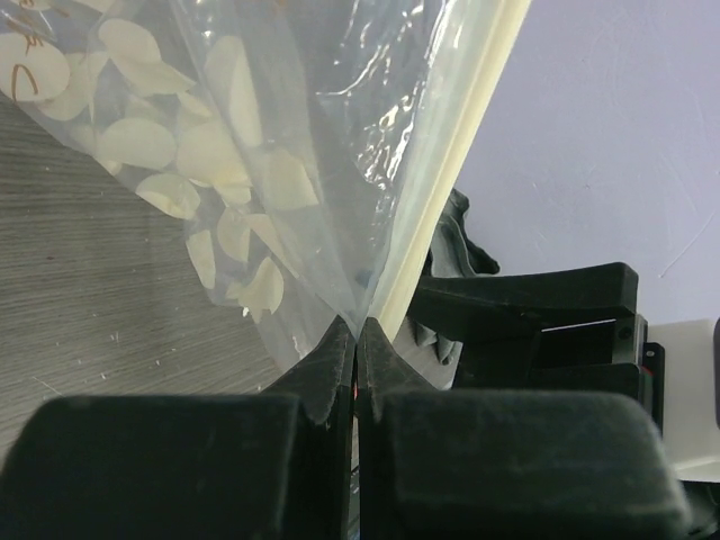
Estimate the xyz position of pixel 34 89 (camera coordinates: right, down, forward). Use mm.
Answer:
(-167, -94, 224)

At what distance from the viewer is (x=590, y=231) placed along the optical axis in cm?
72.4

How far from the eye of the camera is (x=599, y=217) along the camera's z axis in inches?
28.16

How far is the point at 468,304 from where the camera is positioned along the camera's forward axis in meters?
0.207

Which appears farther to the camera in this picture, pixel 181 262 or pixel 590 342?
pixel 181 262

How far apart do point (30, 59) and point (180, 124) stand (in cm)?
7.5

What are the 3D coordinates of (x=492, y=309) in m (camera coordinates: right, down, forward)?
(0.061, 0.017, 0.204)

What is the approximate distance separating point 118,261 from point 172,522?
26.9 centimetres

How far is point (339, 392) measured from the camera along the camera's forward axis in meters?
0.082

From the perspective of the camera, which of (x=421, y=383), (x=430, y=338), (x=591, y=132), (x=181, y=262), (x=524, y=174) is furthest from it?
(x=524, y=174)

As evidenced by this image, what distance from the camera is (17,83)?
219mm

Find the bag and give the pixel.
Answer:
(281,169)

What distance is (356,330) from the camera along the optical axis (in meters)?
0.126

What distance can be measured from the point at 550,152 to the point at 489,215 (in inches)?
5.69

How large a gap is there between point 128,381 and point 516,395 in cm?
27.9

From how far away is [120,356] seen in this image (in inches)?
10.21

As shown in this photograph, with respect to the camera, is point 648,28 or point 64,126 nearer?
point 64,126

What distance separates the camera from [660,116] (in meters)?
0.658
